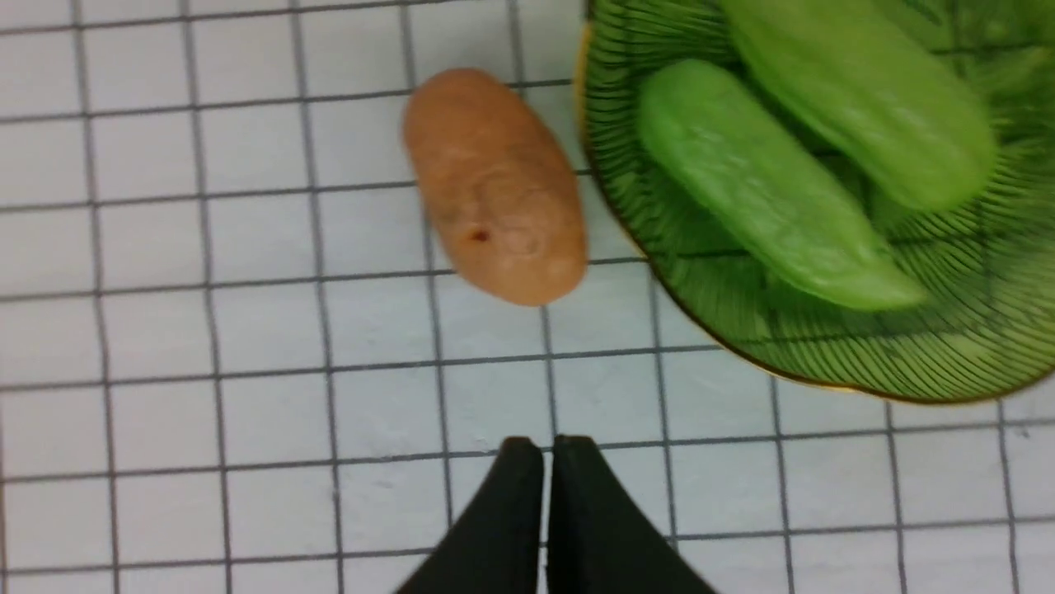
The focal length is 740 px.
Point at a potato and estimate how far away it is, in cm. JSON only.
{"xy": [496, 176], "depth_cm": 26.3}
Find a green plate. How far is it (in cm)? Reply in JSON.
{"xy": [958, 351], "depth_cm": 30.5}
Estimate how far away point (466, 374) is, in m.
0.322
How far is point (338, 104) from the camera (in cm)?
32.7
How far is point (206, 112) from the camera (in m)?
0.328
